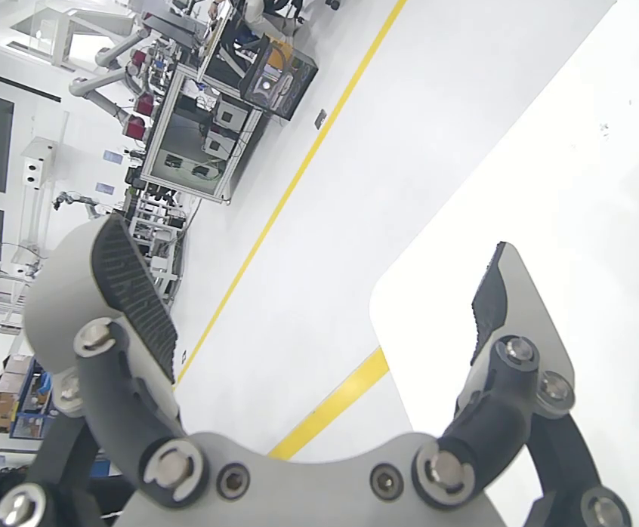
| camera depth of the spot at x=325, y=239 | 1.9 metres. |
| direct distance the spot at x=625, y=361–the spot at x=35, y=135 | 9.5 metres. |
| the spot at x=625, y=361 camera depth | 0.3 metres. |
